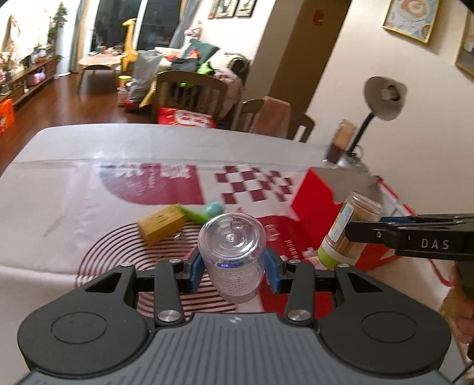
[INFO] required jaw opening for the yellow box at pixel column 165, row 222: 4 cm
